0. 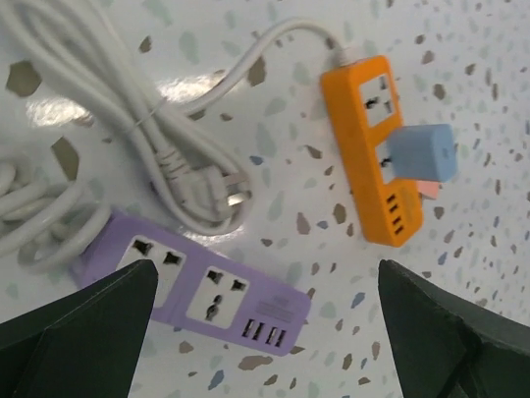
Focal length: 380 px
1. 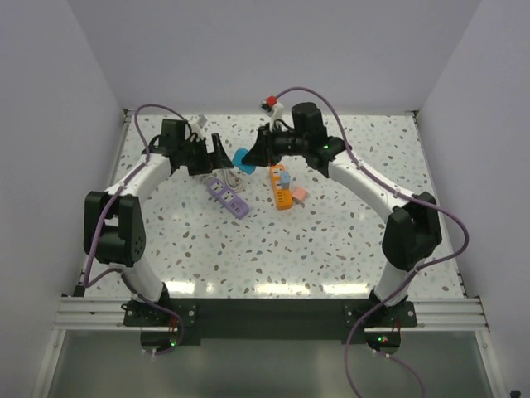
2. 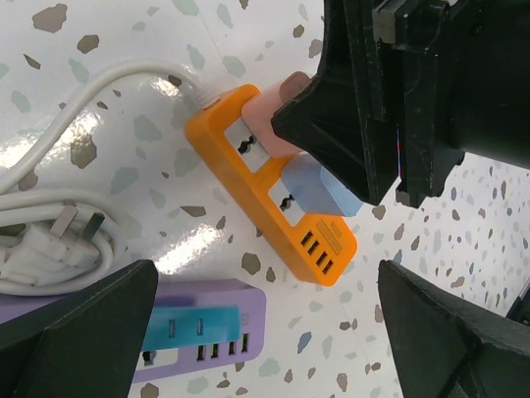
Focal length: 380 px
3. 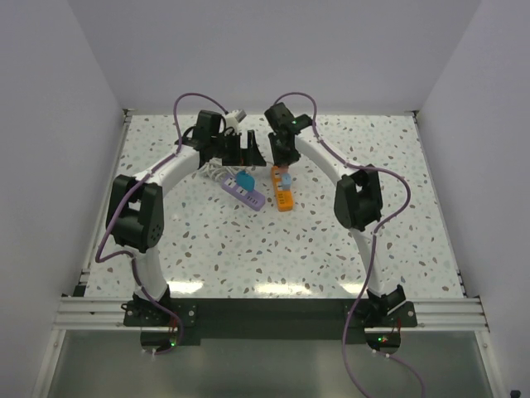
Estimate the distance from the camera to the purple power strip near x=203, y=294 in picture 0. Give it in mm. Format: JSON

{"result_mm": 234}

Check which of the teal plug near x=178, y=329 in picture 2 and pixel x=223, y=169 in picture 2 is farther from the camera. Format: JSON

{"result": "pixel x=223, y=169 in picture 2"}

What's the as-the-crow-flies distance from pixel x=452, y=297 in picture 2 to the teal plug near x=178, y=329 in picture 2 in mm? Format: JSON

{"result_mm": 115}

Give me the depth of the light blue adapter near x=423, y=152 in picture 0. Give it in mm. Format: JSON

{"result_mm": 280}

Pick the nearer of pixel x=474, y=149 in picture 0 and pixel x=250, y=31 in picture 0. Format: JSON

{"result": "pixel x=250, y=31 in picture 0"}

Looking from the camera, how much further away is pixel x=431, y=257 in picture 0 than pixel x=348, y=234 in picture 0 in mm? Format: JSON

{"result_mm": 74}

